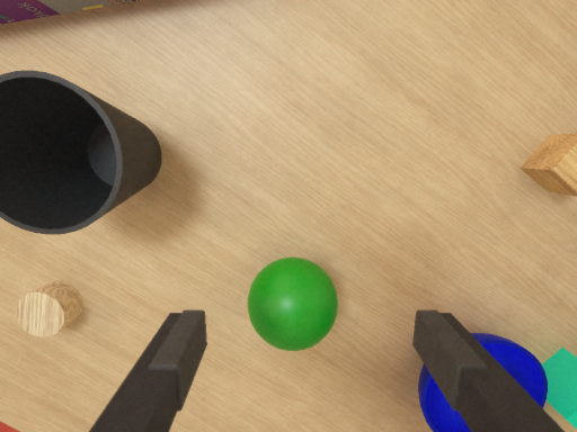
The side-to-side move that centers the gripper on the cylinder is 19 cm to the left.
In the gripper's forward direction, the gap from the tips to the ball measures 7 cm.
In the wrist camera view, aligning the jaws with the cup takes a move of 16 cm to the left and 7 cm up.
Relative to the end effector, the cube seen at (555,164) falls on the right.
